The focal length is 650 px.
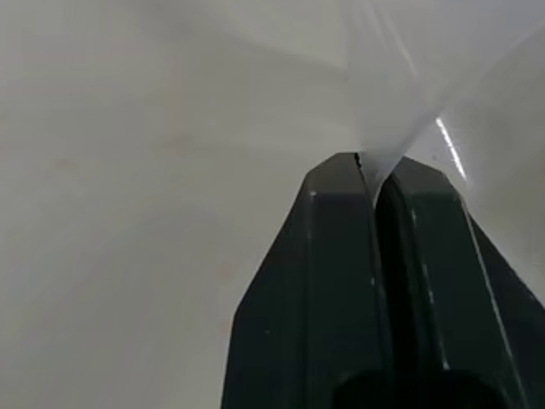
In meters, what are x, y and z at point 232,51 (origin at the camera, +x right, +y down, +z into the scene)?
(-0.009, -0.035, 0.148)

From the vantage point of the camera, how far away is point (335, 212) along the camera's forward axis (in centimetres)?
7.3

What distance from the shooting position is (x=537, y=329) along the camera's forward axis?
63mm

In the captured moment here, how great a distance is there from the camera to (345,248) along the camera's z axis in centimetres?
6.9

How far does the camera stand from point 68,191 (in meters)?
0.14

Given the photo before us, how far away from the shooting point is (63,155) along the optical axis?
0.15 meters

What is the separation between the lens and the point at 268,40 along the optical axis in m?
0.15

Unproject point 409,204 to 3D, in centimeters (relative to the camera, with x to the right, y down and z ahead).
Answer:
(1.6, 0.0, 7.3)

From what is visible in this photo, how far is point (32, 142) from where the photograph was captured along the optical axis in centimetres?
15.3

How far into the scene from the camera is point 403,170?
0.08 meters

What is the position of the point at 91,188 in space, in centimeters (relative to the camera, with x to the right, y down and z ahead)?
(-3.9, -0.4, 14.2)

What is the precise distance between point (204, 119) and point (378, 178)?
6.8cm

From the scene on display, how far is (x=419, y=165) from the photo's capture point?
0.272ft
